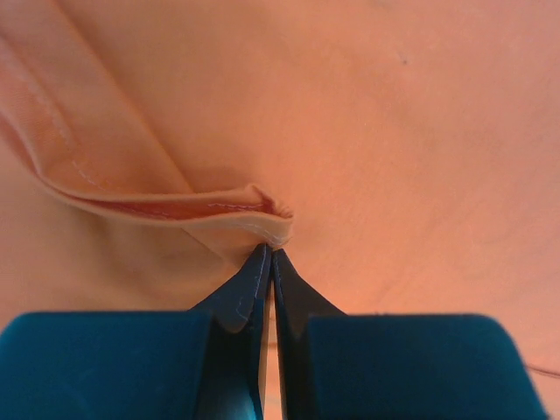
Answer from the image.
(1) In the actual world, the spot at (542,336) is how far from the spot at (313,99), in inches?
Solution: 8.7 inches
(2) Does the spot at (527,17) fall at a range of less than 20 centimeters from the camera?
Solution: yes
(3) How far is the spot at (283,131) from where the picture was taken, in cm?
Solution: 13.8 centimeters
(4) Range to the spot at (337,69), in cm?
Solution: 13.1 centimeters
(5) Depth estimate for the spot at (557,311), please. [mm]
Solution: 213 millimeters
